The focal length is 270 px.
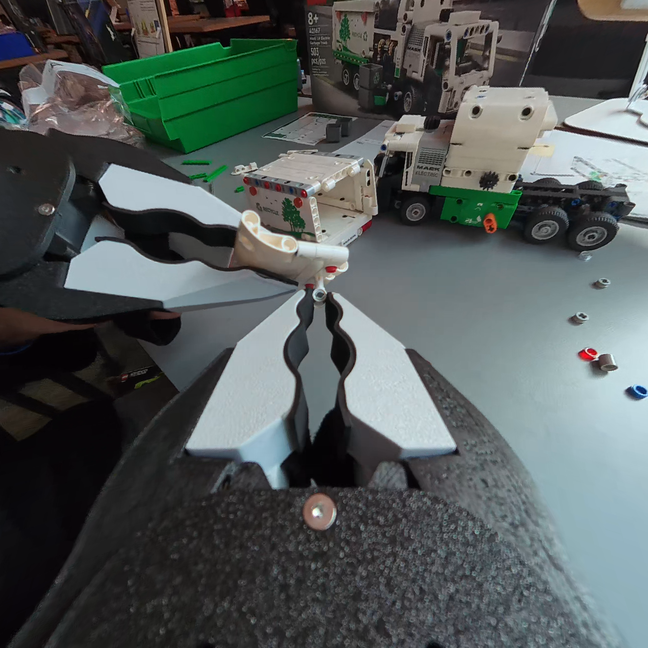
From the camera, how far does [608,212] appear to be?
8.80 inches

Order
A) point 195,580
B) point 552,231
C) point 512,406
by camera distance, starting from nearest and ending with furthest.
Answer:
point 195,580, point 512,406, point 552,231

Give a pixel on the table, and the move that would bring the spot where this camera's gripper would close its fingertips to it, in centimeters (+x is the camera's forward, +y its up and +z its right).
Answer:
(456, 315), offset (5.0, -0.9, 9.9)

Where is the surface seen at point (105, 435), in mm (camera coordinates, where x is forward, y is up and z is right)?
(268, -110, -215)

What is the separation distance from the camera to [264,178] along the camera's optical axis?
0.243 m

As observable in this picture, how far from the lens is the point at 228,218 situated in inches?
5.35

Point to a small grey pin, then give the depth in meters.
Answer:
(319,293), 0.143 meters

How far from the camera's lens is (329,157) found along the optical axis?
0.831 ft

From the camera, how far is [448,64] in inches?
15.33

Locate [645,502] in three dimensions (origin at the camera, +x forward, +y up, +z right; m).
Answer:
(0.125, -0.082, 0.148)

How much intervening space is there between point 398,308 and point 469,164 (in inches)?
5.12

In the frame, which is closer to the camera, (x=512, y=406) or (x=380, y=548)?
(x=380, y=548)

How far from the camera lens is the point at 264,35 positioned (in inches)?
108.54

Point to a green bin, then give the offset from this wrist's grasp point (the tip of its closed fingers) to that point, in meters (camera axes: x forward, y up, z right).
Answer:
(210,91), offset (0.280, 0.355, -0.180)

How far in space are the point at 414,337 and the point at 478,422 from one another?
12.7 cm

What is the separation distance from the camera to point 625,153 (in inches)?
12.93

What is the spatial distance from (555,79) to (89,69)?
1449 millimetres

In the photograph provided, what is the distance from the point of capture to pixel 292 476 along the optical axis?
144mm

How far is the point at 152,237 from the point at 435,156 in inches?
8.75

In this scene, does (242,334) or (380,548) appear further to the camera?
(242,334)
